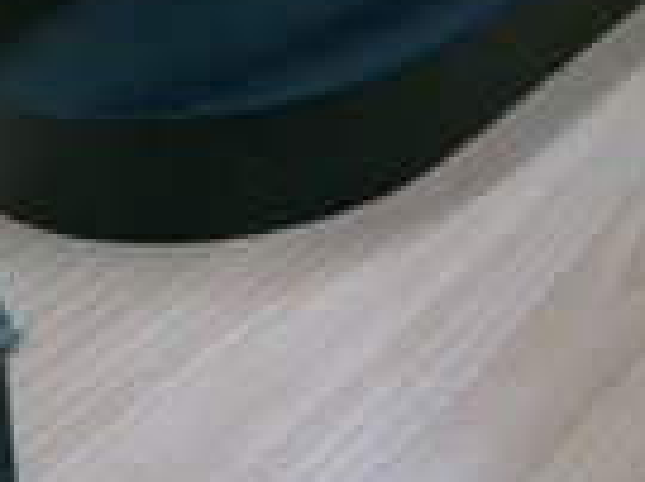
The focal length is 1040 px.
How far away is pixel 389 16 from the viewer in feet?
0.992

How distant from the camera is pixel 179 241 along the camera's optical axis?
0.225 meters

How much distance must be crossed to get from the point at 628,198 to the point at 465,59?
0.152ft

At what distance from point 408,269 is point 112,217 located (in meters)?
0.065

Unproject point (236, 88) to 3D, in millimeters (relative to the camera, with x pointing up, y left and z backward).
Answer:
(40, 23, -276)

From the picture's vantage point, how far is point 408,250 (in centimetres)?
21.7

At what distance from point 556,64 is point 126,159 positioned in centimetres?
11.5

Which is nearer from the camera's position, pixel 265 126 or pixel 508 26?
pixel 265 126

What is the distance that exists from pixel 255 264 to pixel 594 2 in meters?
0.119

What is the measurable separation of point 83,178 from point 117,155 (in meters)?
0.011

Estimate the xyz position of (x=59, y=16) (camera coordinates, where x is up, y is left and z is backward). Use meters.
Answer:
(0.067, 0.078, -0.310)

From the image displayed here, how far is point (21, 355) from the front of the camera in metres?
0.202

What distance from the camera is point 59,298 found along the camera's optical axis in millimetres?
214

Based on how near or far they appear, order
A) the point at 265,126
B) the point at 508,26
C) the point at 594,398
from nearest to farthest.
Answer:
the point at 594,398
the point at 265,126
the point at 508,26

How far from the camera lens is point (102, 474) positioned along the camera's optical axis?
0.579 ft

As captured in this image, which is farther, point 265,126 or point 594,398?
point 265,126

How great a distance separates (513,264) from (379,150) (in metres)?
0.039

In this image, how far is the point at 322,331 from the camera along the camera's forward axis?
19.9cm

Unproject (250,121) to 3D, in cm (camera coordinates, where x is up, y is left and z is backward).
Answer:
(2.4, 1.5, -21.0)

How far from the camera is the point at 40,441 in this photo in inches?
7.23

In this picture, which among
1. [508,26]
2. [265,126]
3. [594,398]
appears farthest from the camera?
[508,26]

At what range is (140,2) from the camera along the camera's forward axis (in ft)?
1.044
